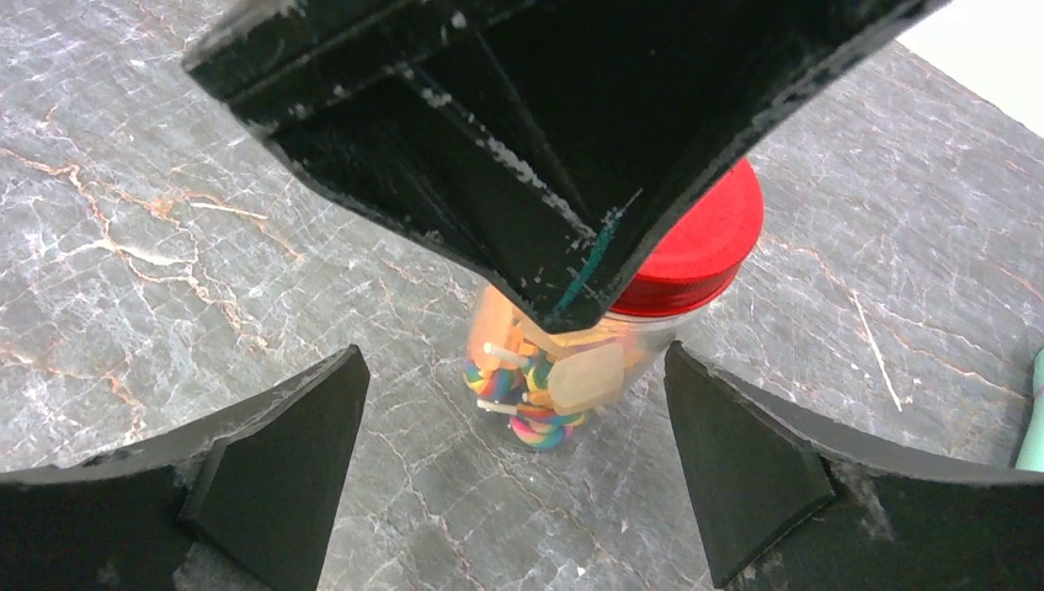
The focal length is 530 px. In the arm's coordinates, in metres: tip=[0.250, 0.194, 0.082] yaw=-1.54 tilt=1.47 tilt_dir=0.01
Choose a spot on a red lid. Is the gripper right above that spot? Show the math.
Red lid: at (686, 273)
Spot straight below the gripper: (477, 441)
Gap right in the image ≈ 0.026 m
Gap up in the image ≈ -0.005 m (as if seen from straight overhead; perspective puts the point's pixel above the landing spot)
Image right, in the arm's axes = (cos(yaw), sin(yaw)) = (cos(-1.54), sin(-1.54)) = (0.031, -1.000)
Image up, in the arm's axes = (-sin(yaw), cos(yaw)) = (1.000, 0.031)
Move = gap right × image right + gap up × image up = 0.026 × (0.031, -1.000) + (-0.005) × (1.000, 0.031) = (-0.004, -0.026) m
Goal = tip + move = (0.250, 0.194) + (-0.004, -0.026) = (0.246, 0.168) m
Length of the move = √((-0.004)² + (-0.026)²) = 0.026 m
Lined up (within 0.02 m)? 0.026 ≥ 0.02, so no
